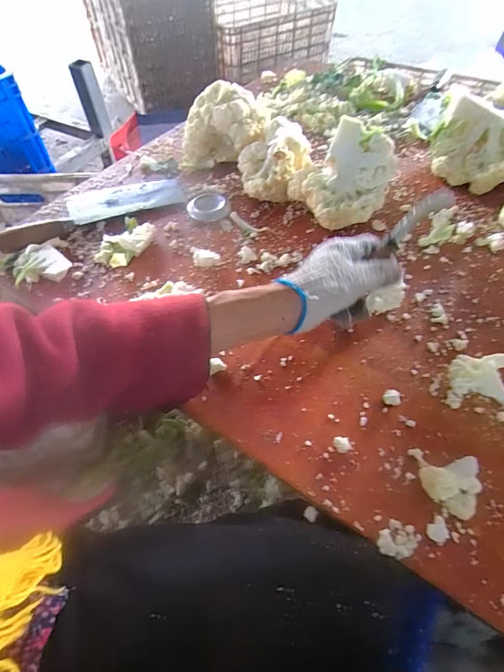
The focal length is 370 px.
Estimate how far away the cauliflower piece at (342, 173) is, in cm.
50.5
